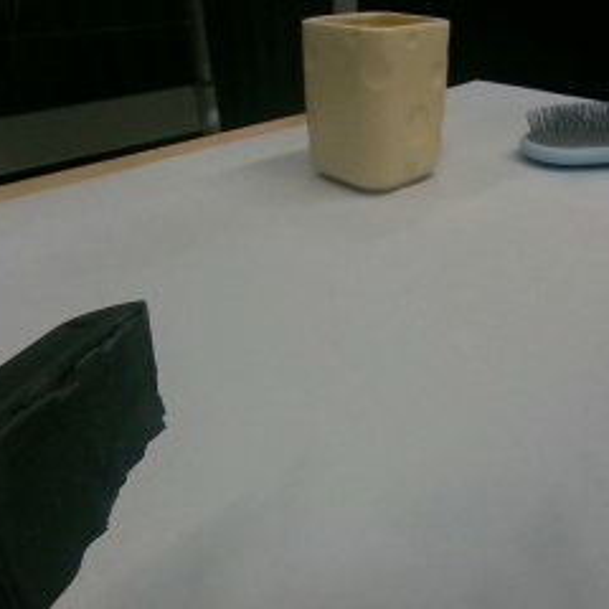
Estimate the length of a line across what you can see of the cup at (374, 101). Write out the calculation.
True size ~ 9.9 cm
Edge pixels: (305, 101), (442, 101)
Size in the image = 442 - 305 = 137 px
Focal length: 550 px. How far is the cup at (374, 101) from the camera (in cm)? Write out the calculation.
Depth = focal length * true size / size in the image = 550 * 9.9 / 137 = 39.7 cm
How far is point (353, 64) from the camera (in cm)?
36.1
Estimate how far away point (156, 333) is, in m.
0.262
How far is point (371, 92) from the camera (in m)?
0.366
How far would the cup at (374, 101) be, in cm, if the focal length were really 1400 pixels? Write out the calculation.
Depth = focal length * true size / size in the image = 1400 * 9.9 / 137 = 101.2 cm
